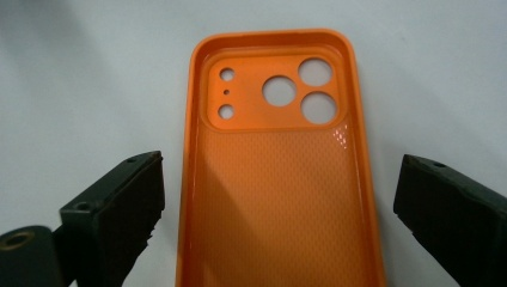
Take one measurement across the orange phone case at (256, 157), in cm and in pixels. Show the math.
True size ≈ 7.9 cm
Opposite edges: (183, 157), (367, 157)
Size in pixels = 367 − 183 = 184 px
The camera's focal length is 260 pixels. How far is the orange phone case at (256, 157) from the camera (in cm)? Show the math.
Depth = focal length × true size / size in pixels = 260 × 7.9 / 184 = 11.2 cm
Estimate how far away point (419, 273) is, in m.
0.100
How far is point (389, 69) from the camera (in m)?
0.130
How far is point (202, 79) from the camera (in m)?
0.131
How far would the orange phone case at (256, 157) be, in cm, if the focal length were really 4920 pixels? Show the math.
Depth = focal length × true size / size in pixels = 4920 × 7.9 / 184 = 211.2 cm
